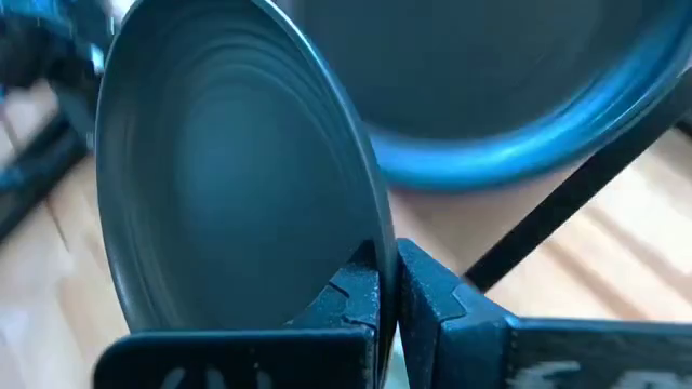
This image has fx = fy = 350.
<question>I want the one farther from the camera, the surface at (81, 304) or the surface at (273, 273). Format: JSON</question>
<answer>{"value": "surface at (81, 304)"}</answer>
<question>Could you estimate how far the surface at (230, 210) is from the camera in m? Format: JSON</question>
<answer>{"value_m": 0.153}</answer>
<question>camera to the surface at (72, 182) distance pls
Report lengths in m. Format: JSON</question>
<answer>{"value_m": 0.452}</answer>
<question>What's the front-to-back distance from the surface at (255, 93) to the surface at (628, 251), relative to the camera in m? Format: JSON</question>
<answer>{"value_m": 0.143}</answer>
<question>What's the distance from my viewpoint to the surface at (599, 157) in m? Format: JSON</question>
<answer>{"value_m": 0.133}</answer>
